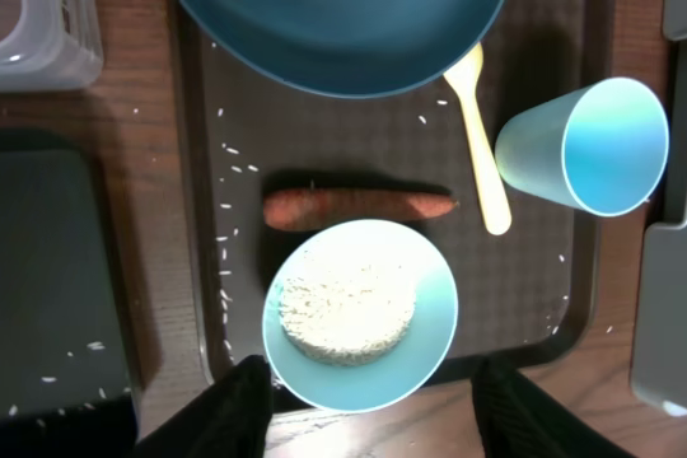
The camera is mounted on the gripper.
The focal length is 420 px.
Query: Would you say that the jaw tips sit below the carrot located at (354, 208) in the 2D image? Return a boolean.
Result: True.
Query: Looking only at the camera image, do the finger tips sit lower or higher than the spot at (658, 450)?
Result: The finger tips are higher in the camera image.
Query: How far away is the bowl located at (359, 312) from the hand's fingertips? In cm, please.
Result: It measures 18.8 cm.
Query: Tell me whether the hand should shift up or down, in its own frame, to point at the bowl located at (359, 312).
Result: It's down in the gripper's frame.
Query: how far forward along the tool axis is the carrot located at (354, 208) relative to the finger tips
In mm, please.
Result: I'd say 169 mm.
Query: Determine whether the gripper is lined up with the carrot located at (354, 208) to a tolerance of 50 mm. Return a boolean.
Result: true
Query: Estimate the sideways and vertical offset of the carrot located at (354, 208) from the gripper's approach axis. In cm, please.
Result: Move 0.8 cm left and 3.0 cm down.
